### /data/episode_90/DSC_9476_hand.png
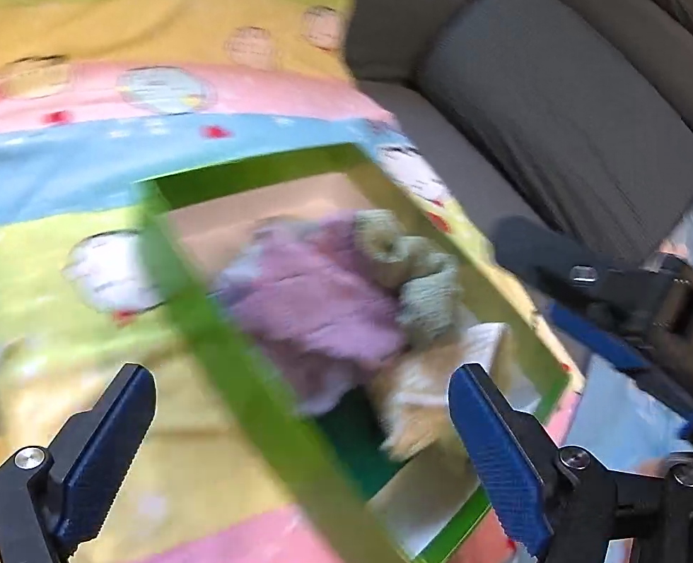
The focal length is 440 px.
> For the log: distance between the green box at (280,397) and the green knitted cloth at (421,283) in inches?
About 4.1 inches.
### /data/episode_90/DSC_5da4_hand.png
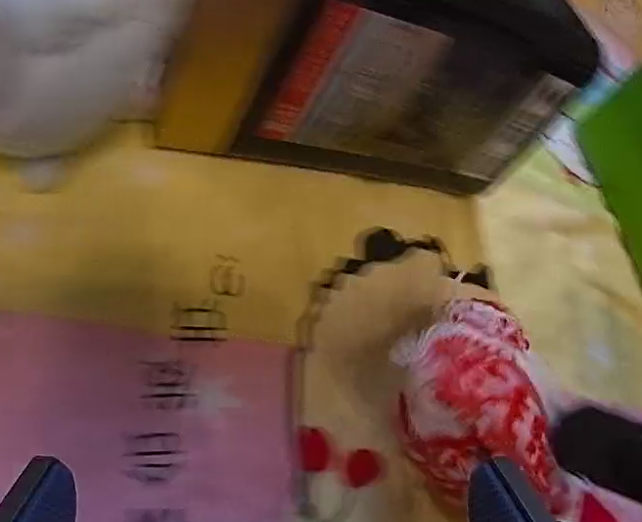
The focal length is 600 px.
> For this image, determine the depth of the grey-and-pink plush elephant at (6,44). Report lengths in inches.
5.0 inches.
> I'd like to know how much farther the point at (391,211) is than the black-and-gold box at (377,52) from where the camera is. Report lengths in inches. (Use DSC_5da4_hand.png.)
Something like 2.3 inches.
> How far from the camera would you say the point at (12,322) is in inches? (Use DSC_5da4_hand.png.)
The camera is 5.6 inches from the point at (12,322).
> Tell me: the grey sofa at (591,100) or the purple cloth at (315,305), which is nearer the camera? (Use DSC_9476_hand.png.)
It looks like the purple cloth is nearer.
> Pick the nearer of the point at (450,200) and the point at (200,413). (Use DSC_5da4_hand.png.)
Looks like the point at (200,413).
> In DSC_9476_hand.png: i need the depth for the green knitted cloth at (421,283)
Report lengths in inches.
9.8 inches from the camera.
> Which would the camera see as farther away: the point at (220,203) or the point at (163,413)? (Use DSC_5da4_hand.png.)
Probably the point at (220,203).
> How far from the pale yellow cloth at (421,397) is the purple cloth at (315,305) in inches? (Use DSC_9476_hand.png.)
About 3.0 inches.
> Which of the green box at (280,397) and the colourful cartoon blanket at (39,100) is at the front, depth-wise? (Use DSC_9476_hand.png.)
The closer one is the green box.
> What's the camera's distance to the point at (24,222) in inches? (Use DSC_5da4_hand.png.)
I'd say 6.3 inches.
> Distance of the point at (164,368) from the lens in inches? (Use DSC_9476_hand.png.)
Maybe 9.9 inches.
